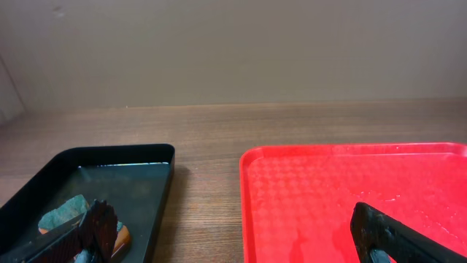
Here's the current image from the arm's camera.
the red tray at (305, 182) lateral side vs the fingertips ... Right.
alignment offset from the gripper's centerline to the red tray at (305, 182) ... Right 10.7 cm and down 15.0 cm.
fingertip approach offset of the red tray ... 21.4 cm.
